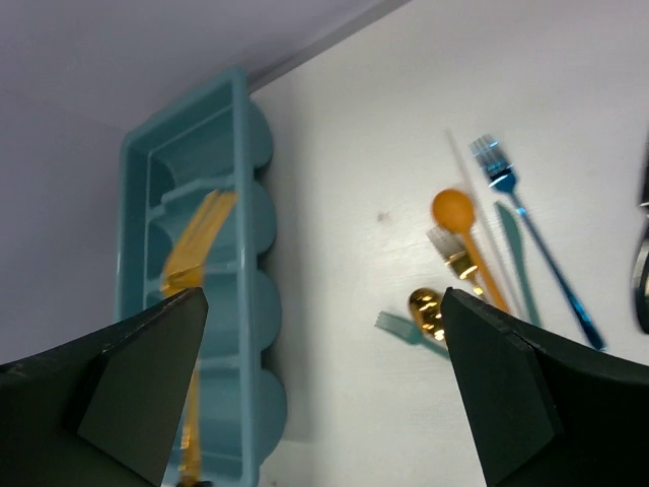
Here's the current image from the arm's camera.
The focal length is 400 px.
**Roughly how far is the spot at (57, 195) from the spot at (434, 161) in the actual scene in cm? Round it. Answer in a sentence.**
The 3D distance between the spot at (57, 195) and the spot at (434, 161) comes to 61 centimeters.

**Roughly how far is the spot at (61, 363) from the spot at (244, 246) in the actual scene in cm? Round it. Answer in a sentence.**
The 3D distance between the spot at (61, 363) and the spot at (244, 246) comes to 38 centimeters.

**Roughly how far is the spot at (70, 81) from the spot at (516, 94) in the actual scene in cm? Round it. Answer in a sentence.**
The 3D distance between the spot at (70, 81) and the spot at (516, 94) comes to 64 centimeters.

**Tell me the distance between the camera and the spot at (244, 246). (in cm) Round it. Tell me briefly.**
The depth of the spot at (244, 246) is 45 centimeters.

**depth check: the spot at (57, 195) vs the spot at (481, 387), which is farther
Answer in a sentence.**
When the spot at (57, 195) and the spot at (481, 387) are compared by camera distance, the farther is the spot at (57, 195).

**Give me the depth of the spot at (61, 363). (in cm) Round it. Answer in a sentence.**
The camera sees the spot at (61, 363) at a depth of 8 centimeters.

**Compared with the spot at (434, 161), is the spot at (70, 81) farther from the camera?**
Yep.

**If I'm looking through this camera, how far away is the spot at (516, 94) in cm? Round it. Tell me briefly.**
The depth of the spot at (516, 94) is 39 centimeters.

